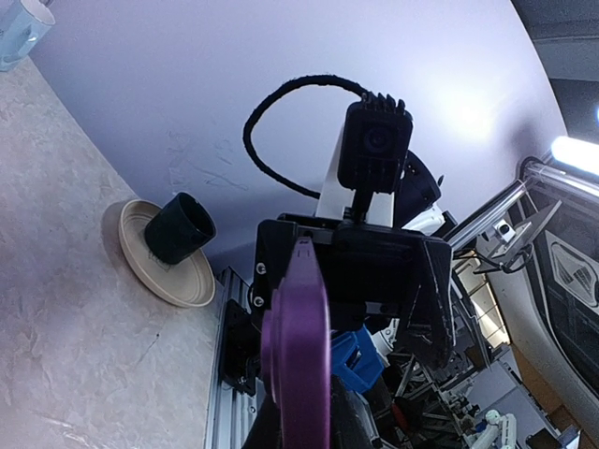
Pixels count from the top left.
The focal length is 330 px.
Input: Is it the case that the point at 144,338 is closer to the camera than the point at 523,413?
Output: Yes.
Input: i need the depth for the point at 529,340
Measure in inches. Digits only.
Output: 168.9
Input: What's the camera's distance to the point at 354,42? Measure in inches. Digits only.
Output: 22.4
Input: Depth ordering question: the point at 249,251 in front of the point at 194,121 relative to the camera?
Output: No.
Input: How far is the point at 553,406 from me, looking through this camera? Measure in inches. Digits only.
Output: 150.8
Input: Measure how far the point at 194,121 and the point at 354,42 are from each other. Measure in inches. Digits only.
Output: 13.6
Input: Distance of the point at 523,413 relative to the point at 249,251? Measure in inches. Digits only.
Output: 138.9
